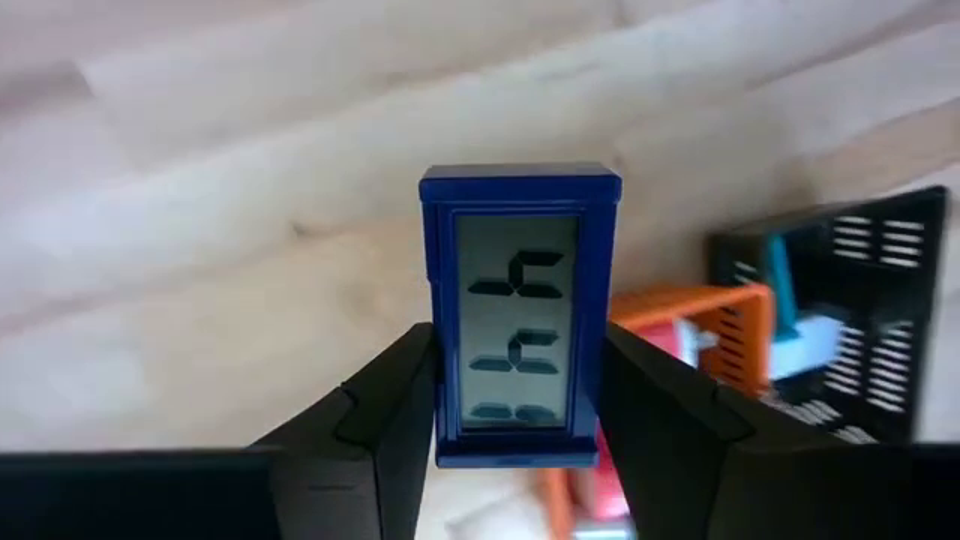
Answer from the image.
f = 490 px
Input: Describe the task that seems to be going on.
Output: The gripper seems to be picking up or moving a small blue-framed digital display.
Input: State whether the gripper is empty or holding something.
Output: The gripper is holding something between its jaws.
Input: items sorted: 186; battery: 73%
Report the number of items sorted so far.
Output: So far, 186 items have been sorted.
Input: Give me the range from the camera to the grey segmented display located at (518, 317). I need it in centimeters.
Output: 9.6 cm
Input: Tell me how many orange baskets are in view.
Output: There is one orange basket in view.
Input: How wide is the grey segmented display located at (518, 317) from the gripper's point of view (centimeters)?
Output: 2.2 cm
